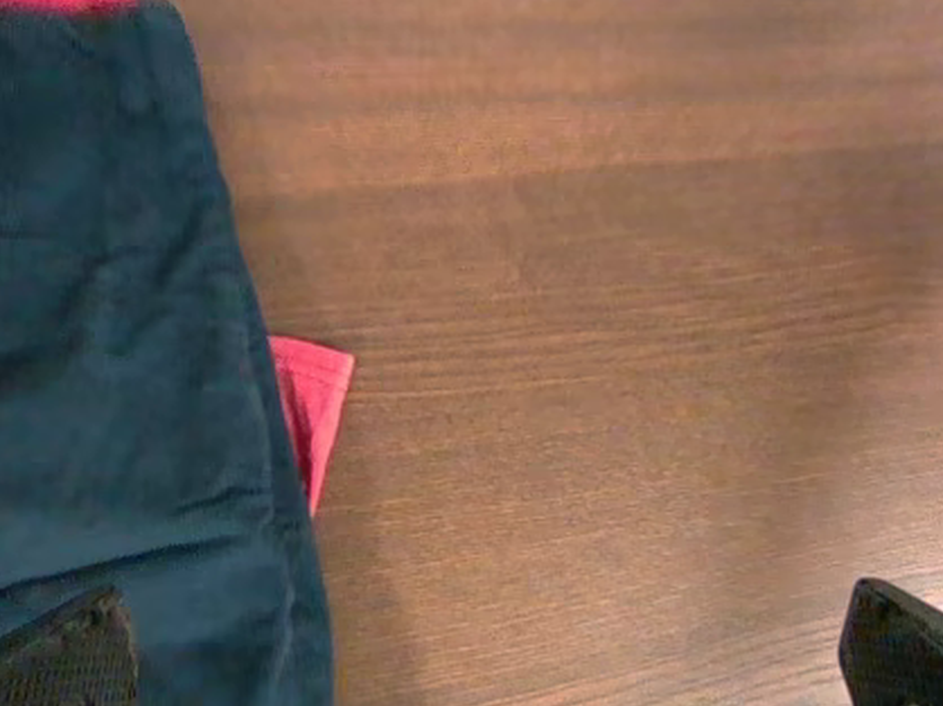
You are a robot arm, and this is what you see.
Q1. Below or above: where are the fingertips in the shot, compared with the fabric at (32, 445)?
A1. below

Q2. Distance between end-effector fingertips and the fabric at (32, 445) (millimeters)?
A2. about 237 mm

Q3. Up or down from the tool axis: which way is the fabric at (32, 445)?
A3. down

